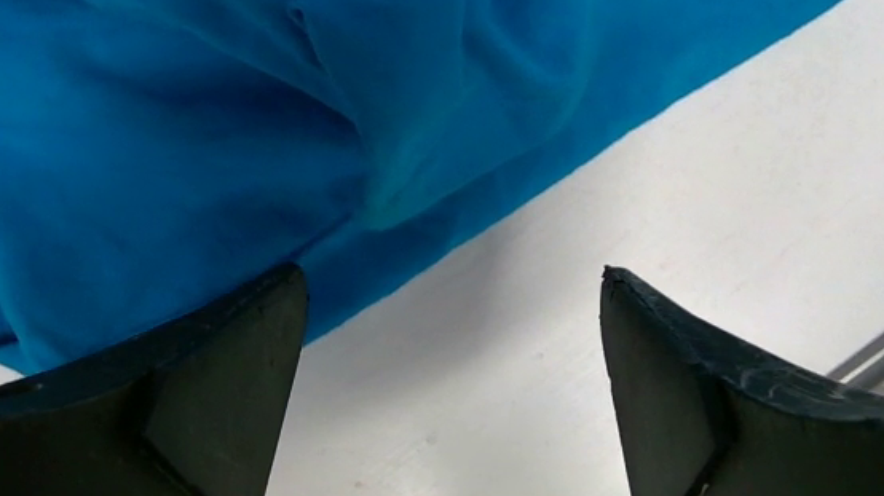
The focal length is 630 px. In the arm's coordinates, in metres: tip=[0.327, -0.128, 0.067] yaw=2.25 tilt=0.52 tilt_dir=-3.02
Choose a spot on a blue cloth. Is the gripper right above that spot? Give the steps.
Blue cloth: at (319, 45)
Going straight down, the gripper lands at: (417, 213)
Error right in the image ≈ -0.025 m
Error up in the image ≈ 0.058 m
Image right, in the arm's axes = (cos(yaw), sin(yaw)) = (cos(2.25), sin(2.25)) = (-0.628, 0.778)
Image up, in the arm's axes = (-sin(yaw), cos(yaw)) = (-0.778, -0.628)
Move = error right * image right + error up * image up = -0.025 * (-0.628, 0.778) + 0.058 * (-0.778, -0.628) = (-0.029, -0.056) m
Goal = tip + move = (0.327, -0.128) + (-0.029, -0.056) = (0.298, -0.184) m
Distance to move = sqrt((-0.029)^2 + (-0.056)^2) = 0.063 m
Lined up (within 0.02 m)? 0.063 >= 0.02, so no
